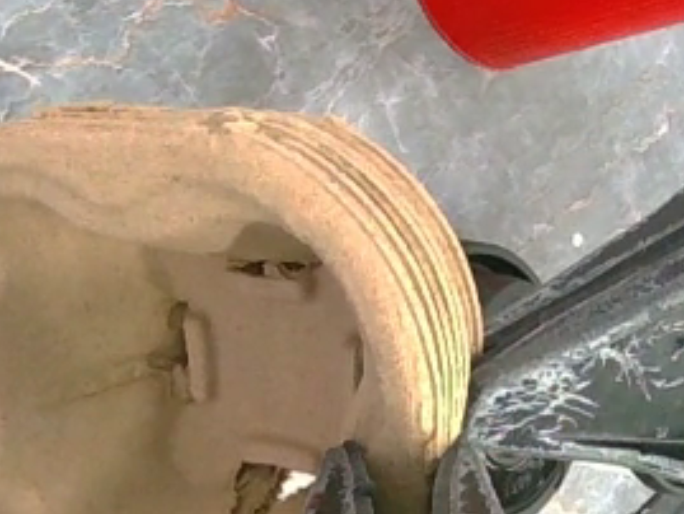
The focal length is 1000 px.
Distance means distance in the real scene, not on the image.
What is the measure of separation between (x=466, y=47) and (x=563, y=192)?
0.307 ft

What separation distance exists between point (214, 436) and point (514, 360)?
0.076 m

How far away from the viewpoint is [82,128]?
0.504ft

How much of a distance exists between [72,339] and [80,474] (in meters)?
0.026

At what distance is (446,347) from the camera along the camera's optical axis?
0.454 ft

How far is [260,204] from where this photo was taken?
14.0 cm

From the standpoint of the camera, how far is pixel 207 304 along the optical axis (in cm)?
19.1

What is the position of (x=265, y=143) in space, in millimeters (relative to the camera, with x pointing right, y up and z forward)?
(-10, 15, 140)

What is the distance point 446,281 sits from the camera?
143mm

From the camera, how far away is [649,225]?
0.151m

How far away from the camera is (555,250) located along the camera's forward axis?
0.483 m

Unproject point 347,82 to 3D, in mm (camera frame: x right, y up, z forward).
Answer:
(3, 69, 406)

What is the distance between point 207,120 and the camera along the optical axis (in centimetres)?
14.7

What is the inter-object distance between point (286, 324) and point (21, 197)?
0.049 metres

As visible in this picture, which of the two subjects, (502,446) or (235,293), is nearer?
(502,446)

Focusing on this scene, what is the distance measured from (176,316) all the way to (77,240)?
2.5 cm

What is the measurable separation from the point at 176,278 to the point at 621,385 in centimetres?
8.7

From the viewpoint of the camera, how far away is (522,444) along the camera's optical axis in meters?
0.148

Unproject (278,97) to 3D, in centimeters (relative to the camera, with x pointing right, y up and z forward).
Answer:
(-2.3, 5.9, 38.4)
